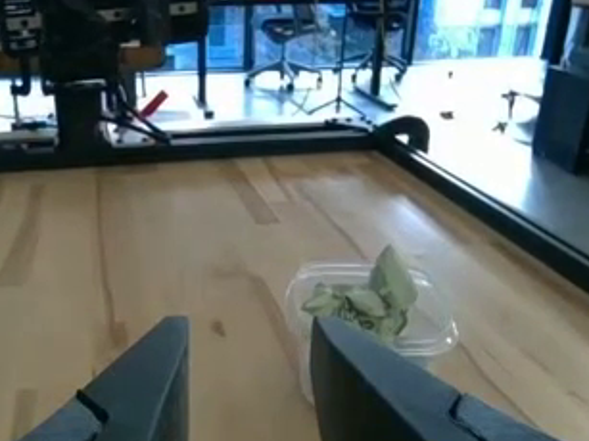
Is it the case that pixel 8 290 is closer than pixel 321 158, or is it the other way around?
pixel 8 290

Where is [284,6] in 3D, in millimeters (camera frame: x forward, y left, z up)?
(4586, 87, 1528)

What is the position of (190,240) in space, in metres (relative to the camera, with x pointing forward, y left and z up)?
(0.541, 0.092, -0.018)

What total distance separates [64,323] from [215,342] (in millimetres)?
106

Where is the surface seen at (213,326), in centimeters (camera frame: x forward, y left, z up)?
(41.5, 5.5, -7.1)

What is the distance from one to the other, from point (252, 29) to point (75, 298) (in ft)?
14.505

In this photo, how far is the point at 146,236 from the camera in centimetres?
54.1

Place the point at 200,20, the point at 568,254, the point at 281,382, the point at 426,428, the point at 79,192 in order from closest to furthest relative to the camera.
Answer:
the point at 426,428, the point at 281,382, the point at 568,254, the point at 200,20, the point at 79,192

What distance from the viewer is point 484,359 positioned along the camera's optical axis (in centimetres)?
40.2

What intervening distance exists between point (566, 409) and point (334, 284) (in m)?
0.144

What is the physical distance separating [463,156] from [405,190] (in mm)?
3296

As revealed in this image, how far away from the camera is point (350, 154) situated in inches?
31.39

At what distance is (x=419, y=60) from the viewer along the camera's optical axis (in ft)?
15.867

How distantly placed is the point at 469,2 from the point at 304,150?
14.371 ft

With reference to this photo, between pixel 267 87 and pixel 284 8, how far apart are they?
563 millimetres

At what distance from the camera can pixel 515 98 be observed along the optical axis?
175.59 inches

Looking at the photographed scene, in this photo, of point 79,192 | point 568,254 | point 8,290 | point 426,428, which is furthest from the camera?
point 79,192

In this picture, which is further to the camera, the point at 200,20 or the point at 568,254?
the point at 200,20

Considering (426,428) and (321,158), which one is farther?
(321,158)

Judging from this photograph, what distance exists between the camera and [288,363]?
38.4 centimetres

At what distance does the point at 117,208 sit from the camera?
1.970 ft

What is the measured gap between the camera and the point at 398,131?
0.804 m

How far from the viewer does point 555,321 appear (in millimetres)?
450
